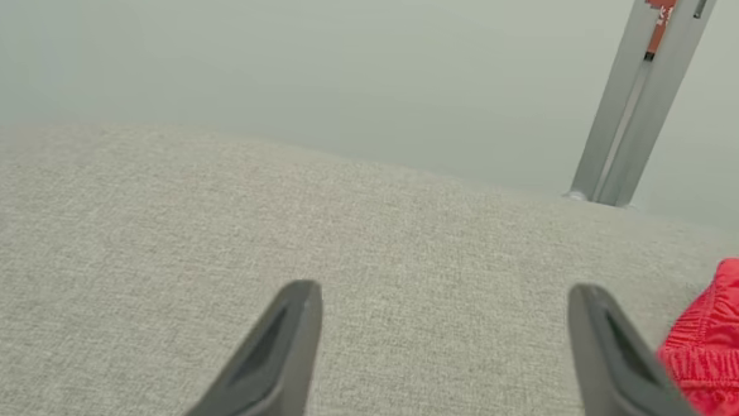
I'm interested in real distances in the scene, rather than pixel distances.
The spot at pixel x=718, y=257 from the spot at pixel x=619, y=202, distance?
37.6 cm

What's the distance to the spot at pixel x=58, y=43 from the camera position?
76.3 cm

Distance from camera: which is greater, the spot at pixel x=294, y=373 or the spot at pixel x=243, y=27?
The spot at pixel x=243, y=27

